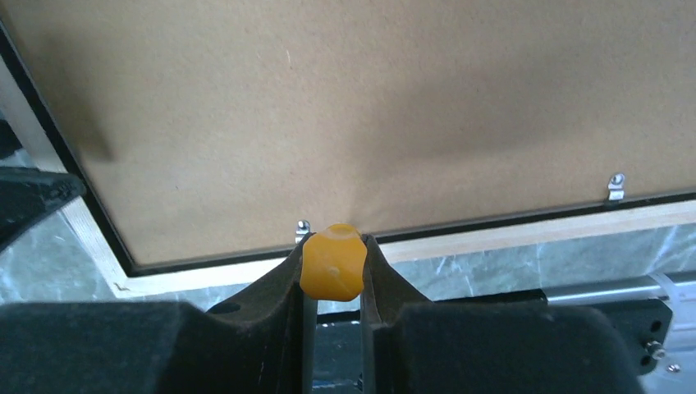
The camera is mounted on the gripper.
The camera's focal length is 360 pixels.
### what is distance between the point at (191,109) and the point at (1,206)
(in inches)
about 3.5 inches

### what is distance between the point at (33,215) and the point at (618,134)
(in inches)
about 11.3 inches

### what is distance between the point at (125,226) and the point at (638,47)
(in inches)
about 11.4 inches

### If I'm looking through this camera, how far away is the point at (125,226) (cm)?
about 21.1 centimetres

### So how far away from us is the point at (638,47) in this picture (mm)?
about 166 millimetres

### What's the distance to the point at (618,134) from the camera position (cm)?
about 18.4 centimetres

